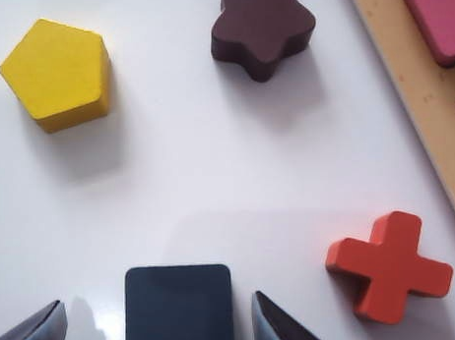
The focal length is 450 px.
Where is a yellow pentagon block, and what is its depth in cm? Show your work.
Location: (57, 73)
Edge pixels: (10, 88), (108, 55)
Apparent span = √((108 - 10)² + (88 - 55)²) = 103 px
Physical span ≈ 3.4 cm
Depth = focal length · physical span / apparent span = 450 · 3.4 / 103 = 14.9 cm
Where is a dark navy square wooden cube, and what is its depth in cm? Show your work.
Location: (178, 317)
Edge pixels: (125, 320), (232, 320)
Apparent span = 232 - 125 = 107 px
Physical span ≈ 3.3 cm
Depth = focal length · physical span / apparent span = 450 · 3.3 / 107 = 13.9 cm
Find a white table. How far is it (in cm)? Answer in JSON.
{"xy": [188, 172], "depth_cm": 15.5}
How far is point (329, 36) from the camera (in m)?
0.16
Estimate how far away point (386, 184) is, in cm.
15.1
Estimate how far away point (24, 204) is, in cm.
15.6
